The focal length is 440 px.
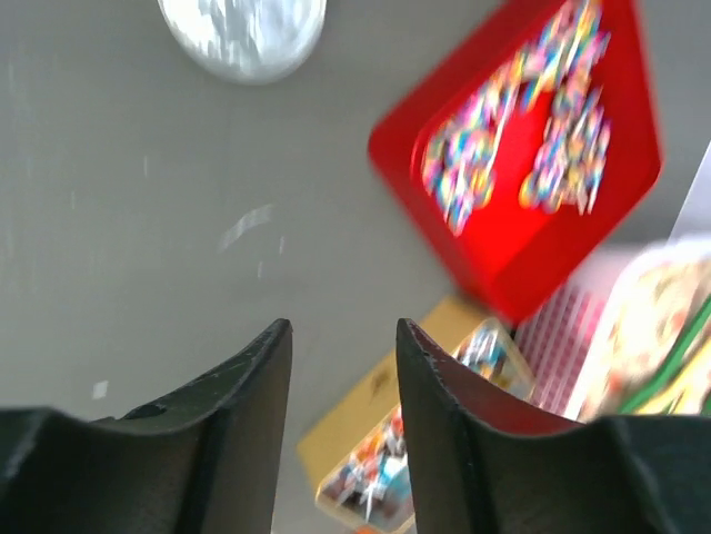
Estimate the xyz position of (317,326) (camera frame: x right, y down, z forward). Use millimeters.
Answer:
(-28, 41, 325)

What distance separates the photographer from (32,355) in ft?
0.797

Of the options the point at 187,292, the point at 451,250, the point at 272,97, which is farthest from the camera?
the point at 451,250

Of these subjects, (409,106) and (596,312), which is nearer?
(409,106)

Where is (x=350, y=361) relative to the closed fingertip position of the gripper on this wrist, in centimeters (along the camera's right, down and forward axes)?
(0.0, 5.3, 20.4)

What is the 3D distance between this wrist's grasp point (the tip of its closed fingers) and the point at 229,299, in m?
0.157

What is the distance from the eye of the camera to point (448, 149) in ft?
0.968

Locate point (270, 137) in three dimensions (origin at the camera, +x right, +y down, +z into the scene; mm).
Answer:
(-50, -79, 258)

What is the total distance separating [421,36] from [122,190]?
20.3 cm

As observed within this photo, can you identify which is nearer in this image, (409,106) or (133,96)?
(133,96)

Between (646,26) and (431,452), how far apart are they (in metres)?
0.433

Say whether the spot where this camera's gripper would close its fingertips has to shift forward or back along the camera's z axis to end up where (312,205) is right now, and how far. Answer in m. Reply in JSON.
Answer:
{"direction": "forward", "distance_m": 0.137}

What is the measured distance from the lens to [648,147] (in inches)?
13.47

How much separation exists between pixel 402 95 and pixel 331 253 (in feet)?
0.379

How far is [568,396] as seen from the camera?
1.120 feet

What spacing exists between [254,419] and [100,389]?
23.2 cm

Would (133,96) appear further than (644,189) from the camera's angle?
No

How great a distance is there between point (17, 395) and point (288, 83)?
0.238 m

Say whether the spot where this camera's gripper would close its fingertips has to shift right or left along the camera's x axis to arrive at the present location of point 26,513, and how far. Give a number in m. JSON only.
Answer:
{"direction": "left", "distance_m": 0.021}

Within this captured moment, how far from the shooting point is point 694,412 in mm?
412

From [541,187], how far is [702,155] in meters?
0.267

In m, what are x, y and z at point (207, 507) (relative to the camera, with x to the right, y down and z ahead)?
(-0.021, 0.034, 0.062)

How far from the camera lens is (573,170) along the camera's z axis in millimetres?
361

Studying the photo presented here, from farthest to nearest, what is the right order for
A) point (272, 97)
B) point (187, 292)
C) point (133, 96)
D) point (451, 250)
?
point (451, 250), point (187, 292), point (272, 97), point (133, 96)

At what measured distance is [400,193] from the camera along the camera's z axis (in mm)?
291

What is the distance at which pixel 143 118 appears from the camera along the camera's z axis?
224 mm

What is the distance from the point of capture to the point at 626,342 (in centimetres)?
37.3
